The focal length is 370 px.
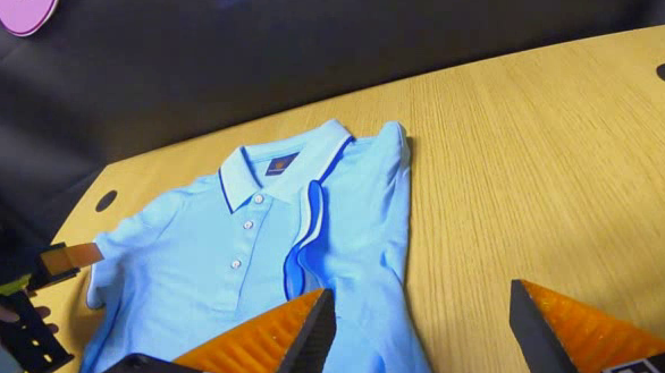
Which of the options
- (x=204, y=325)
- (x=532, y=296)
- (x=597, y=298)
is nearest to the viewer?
(x=532, y=296)

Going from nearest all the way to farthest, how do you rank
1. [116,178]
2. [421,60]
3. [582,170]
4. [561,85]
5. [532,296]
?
[532,296] < [582,170] < [561,85] < [421,60] < [116,178]

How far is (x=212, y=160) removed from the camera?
49.3 centimetres

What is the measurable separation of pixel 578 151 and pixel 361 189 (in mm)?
191

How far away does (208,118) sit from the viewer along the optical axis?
1.767 ft

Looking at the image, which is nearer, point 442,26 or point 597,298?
point 597,298

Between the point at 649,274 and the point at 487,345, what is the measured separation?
0.112 m

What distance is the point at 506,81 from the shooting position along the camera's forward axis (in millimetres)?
360

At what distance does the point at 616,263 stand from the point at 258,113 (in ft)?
1.600

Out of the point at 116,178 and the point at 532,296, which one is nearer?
the point at 532,296

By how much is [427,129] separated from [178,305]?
0.318 metres

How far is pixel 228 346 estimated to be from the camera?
10.8 cm

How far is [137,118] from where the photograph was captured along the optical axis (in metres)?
0.545

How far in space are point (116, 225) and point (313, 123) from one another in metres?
0.345

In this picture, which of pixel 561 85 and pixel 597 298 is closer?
pixel 597 298

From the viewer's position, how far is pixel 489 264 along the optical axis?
21.9 centimetres

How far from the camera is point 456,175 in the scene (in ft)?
0.958

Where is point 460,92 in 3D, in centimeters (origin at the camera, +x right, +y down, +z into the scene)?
(14.5, -12.2, 38.3)

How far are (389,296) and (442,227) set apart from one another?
0.074 meters

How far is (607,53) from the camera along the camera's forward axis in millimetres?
316

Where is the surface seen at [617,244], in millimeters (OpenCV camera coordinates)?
(178, 51, 178)

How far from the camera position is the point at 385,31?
405 mm

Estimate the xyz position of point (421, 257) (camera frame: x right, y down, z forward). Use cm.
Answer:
(6.1, 5.9, 24.7)
